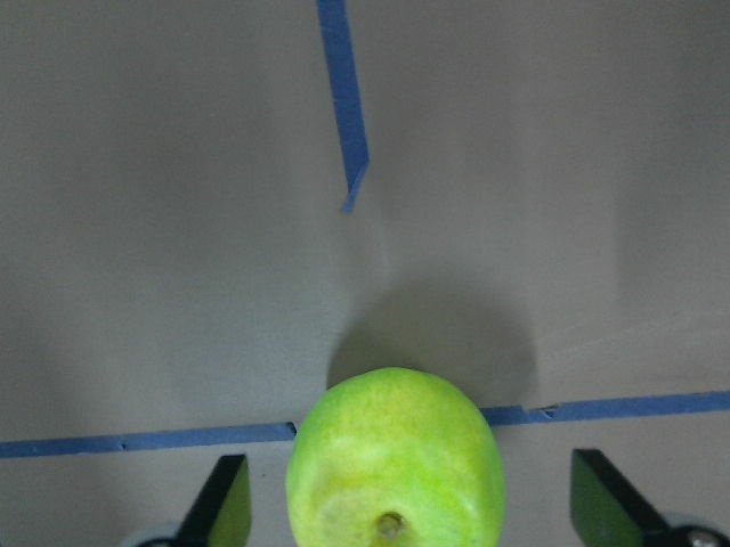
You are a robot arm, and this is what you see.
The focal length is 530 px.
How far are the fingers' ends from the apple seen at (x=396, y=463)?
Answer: The gap is 19 millimetres.
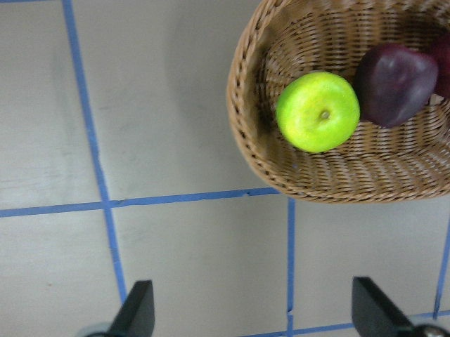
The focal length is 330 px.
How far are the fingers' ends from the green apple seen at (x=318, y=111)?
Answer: The gap is 209 millimetres.
